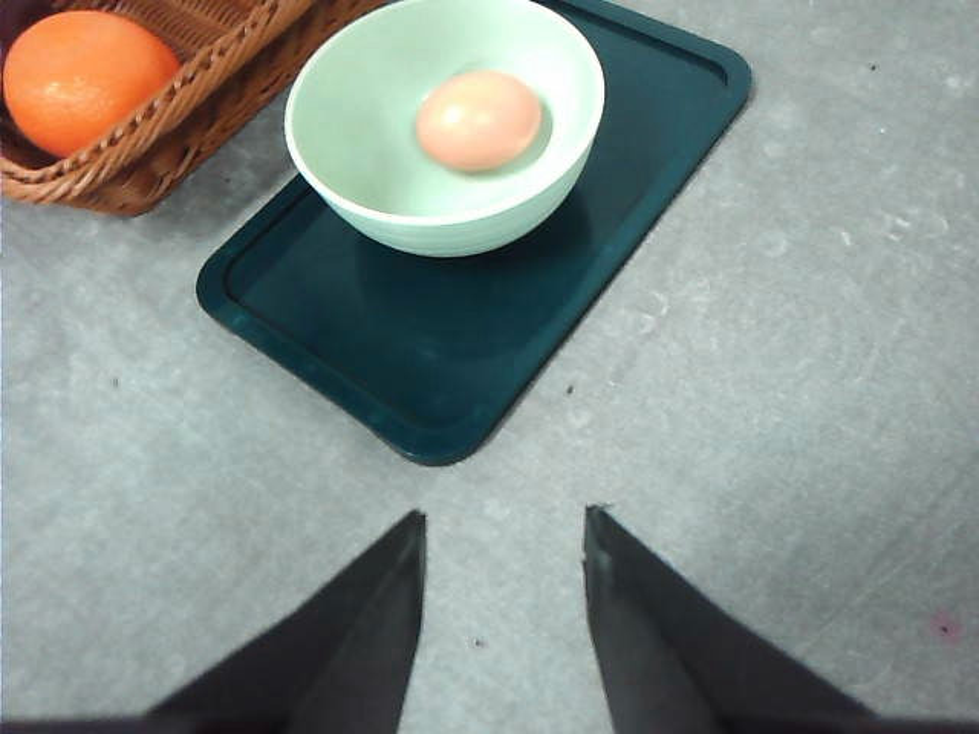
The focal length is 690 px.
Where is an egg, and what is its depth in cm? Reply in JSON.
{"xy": [478, 121], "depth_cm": 31.1}
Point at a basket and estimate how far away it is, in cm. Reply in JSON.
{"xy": [242, 49], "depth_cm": 32.1}
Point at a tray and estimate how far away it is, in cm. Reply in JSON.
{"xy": [422, 344], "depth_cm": 30.7}
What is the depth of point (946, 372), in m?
0.284
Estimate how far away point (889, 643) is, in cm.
24.3
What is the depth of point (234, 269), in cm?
33.4
